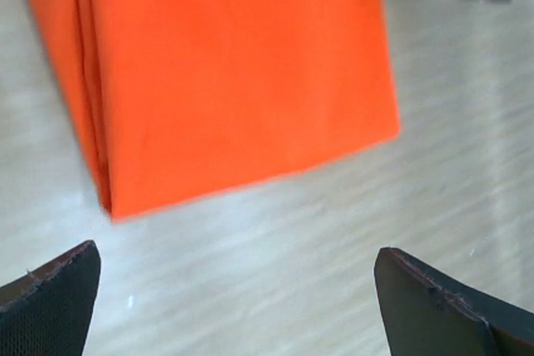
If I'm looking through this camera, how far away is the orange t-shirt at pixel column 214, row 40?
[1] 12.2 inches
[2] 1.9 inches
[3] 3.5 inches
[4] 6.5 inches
1
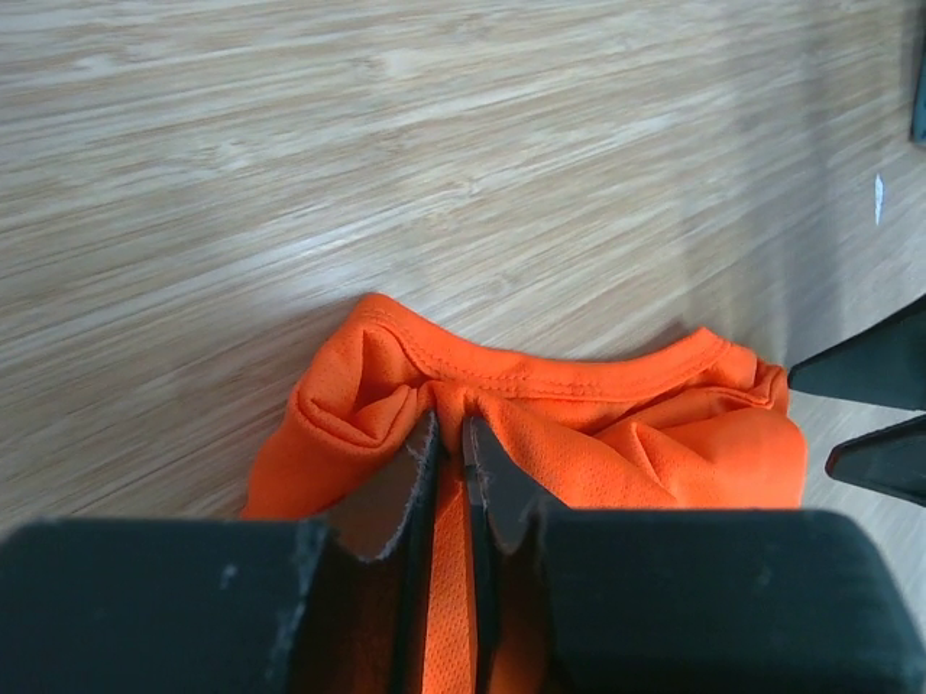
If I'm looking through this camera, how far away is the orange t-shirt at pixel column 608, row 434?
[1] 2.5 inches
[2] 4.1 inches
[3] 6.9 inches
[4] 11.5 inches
3
